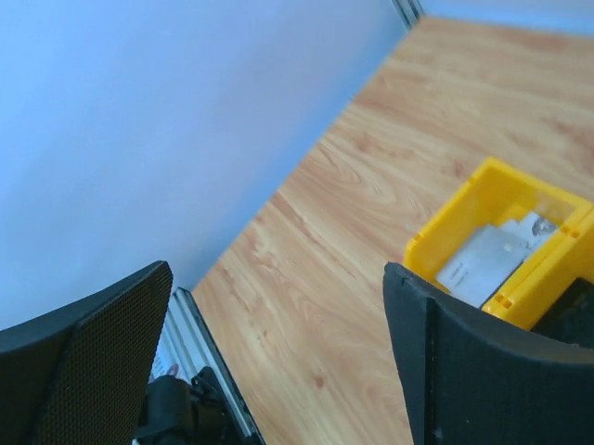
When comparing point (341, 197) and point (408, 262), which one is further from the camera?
point (341, 197)

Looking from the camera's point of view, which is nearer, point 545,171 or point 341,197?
point 545,171

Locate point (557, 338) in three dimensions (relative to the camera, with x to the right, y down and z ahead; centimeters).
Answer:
(25.5, 11.4, 39.2)

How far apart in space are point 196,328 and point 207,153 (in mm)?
323

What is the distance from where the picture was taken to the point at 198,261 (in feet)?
2.69

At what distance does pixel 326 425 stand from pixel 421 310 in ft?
1.52

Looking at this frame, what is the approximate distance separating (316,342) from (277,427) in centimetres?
12.5

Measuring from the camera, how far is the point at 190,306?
783 millimetres

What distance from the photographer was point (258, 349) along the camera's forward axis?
0.63 metres

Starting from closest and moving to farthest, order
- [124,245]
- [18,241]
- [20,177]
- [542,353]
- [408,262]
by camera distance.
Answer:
[542,353] < [408,262] < [20,177] < [18,241] < [124,245]

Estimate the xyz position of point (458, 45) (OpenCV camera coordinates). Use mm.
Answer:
(270, -296, 666)

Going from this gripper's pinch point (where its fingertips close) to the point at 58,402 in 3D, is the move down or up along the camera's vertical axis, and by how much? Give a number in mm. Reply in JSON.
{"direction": "down", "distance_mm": 17}

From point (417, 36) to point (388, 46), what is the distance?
0.07 meters

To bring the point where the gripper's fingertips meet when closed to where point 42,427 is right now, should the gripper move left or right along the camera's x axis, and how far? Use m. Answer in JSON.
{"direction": "left", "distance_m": 0.040}

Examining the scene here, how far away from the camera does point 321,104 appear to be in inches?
31.02

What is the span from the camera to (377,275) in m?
0.56

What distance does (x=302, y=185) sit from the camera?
741mm

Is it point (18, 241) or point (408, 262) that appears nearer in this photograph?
point (408, 262)

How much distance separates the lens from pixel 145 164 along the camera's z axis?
0.67 meters

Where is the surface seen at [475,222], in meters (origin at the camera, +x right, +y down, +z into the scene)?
(0.218, -0.001, 0.487)

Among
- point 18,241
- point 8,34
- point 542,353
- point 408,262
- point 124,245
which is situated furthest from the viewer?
point 124,245

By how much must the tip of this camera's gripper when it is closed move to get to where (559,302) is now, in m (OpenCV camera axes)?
(0.274, 0.063, 0.256)

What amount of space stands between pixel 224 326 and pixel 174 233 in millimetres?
204

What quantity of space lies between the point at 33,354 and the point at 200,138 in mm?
660

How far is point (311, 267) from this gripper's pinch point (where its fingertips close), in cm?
49.3

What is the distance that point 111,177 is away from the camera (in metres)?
0.65

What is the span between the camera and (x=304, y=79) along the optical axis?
0.74 meters
